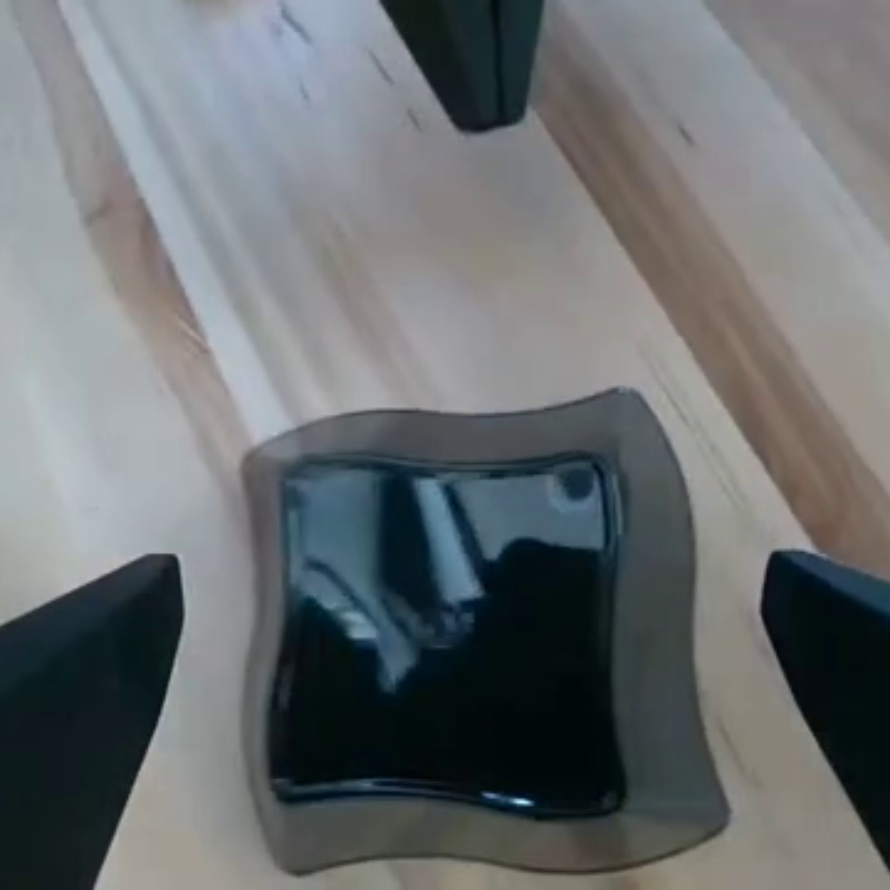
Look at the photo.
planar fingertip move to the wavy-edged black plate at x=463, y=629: Left by 0.2 cm; down by 2.6 cm.
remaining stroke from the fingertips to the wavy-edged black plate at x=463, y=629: 2.8 cm.
